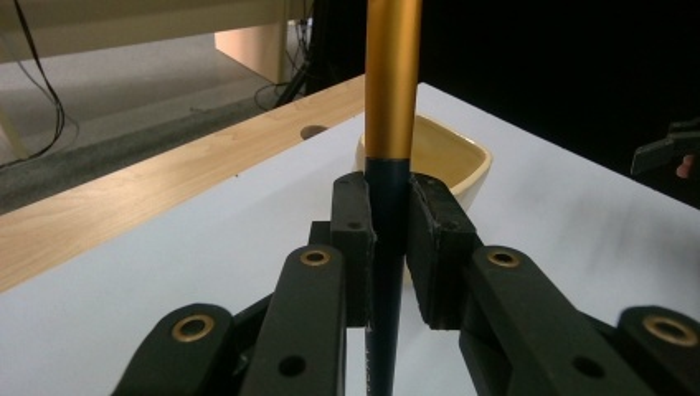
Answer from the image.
Which of the point at 312,33 and the point at 293,139 is the camera farther from? -> It's the point at 312,33.
How far off is the point at 98,353 from whoever took this picture? -> The depth is 8.8 inches.
Compare the depth of the point at 454,344 and the point at 93,175; which is closer to the camera? -> That would be the point at 454,344.
Which lies at the greater depth: the point at 255,315 or the point at 408,103? -> The point at 408,103 sits farther back.
